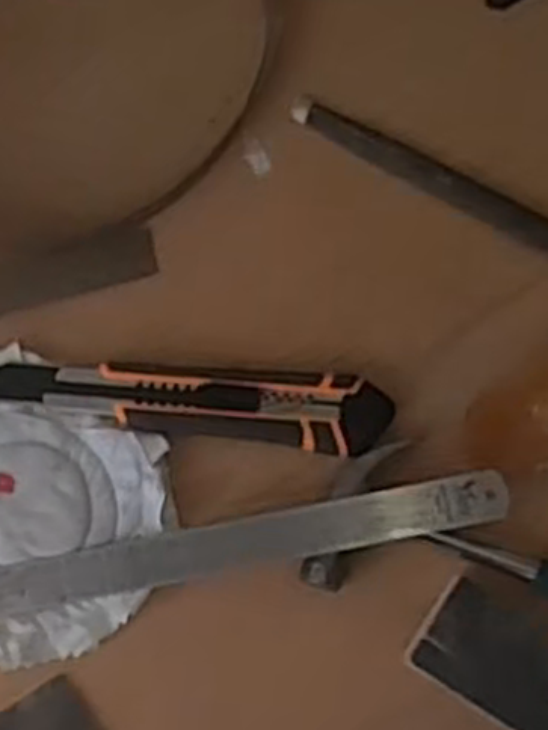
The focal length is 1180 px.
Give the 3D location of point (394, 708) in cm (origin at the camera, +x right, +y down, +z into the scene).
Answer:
(6.6, 18.9, 64.7)

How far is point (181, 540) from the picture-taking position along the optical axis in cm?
65.1

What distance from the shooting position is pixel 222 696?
64.7 centimetres

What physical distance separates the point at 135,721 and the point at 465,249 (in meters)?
0.335

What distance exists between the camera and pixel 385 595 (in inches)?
25.81

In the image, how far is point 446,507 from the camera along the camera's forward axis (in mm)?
660

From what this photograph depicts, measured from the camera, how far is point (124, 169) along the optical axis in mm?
710

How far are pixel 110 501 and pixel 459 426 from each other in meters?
0.205

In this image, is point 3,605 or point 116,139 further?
point 116,139

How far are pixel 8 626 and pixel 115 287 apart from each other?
0.673ft

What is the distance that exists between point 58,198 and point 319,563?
0.264 meters

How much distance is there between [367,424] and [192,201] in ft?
0.559

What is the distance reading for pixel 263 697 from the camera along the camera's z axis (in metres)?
0.649

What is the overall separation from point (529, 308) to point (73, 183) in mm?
279

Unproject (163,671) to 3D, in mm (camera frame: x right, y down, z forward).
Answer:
(-61, 171, 645)

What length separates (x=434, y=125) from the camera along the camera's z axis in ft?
2.419

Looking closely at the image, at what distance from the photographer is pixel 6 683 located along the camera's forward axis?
0.633 m

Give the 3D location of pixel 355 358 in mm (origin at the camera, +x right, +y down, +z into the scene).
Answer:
(47, -3, 695)

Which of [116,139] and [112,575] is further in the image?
[116,139]

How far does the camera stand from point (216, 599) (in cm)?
65.1
